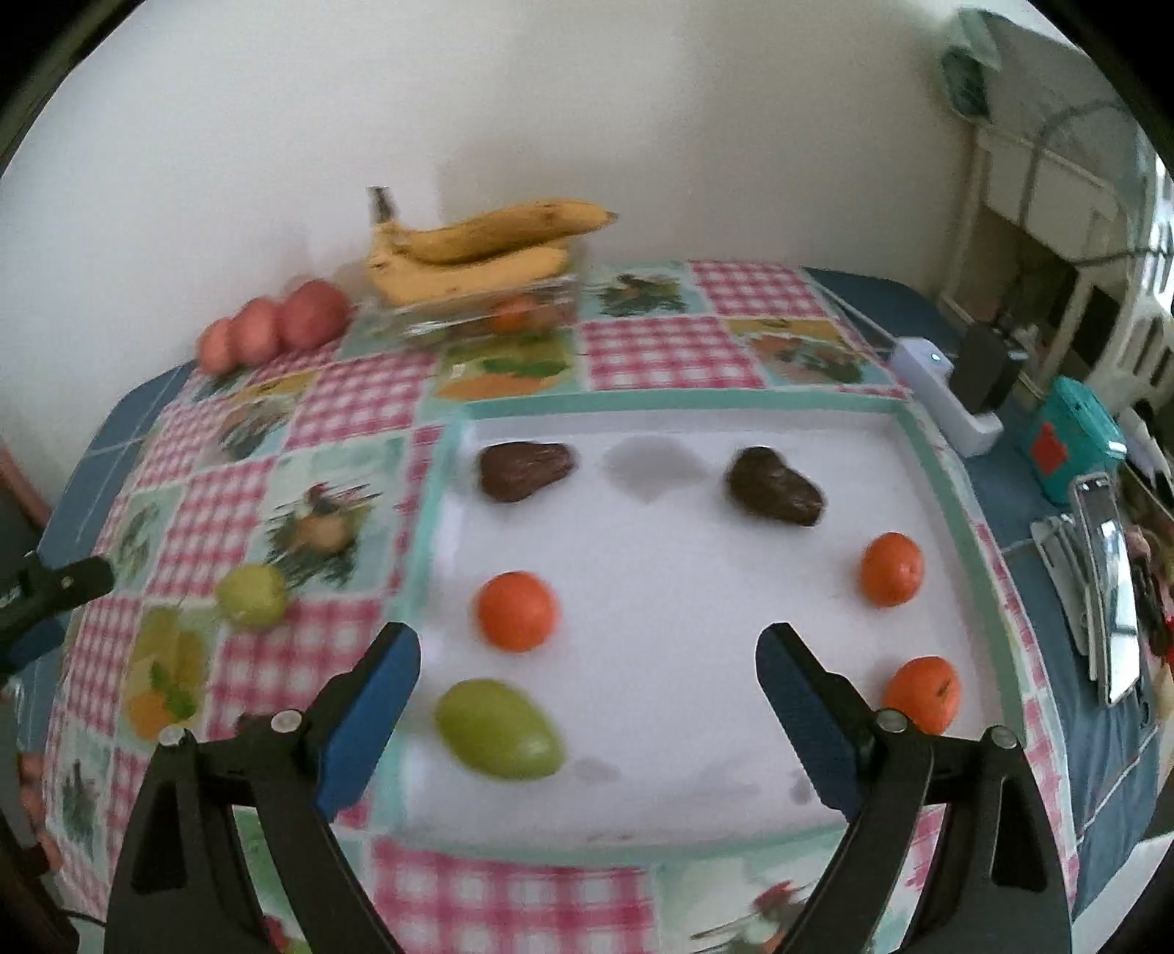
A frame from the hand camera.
Which side of the shrivelled dark avocado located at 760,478, left or right from the camera's view, can a gripper come in from sideways with no risk of bumping the big orange located at 515,607?
right
If a detector's box for the shrivelled dark avocado landed squarely on the big orange located at 515,607, is the box displaced to the right or left of where it belongs?
left
